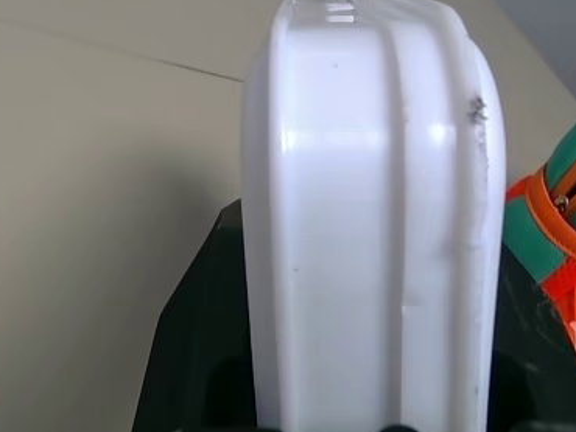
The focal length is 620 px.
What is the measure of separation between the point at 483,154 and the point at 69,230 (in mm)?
259

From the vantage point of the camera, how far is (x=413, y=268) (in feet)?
0.229

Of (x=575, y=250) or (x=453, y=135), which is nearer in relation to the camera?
(x=453, y=135)

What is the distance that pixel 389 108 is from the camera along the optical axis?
0.068m

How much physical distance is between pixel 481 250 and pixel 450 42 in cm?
2.5

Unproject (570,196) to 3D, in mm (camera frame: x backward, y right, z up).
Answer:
(-321, 150, 10)

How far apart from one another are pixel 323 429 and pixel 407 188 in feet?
0.102

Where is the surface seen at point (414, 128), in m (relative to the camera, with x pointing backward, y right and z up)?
(-0.067, 0.014, 0.010)

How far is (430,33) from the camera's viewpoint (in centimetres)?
7.4

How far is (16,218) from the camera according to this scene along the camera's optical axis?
0.282 metres

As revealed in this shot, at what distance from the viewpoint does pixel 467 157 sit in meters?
0.066

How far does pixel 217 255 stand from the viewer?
98mm

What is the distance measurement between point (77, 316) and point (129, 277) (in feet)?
0.114

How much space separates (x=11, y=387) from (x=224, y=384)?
18.7 centimetres

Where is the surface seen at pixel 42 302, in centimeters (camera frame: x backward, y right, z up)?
(-26.4, -10.4, -3.6)

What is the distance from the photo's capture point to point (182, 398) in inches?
2.98

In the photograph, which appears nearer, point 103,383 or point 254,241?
point 254,241

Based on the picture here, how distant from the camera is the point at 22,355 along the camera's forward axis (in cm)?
24.6

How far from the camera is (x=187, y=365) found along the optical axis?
8.0 cm

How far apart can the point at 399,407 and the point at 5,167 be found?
0.271m

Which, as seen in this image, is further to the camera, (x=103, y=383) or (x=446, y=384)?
(x=103, y=383)
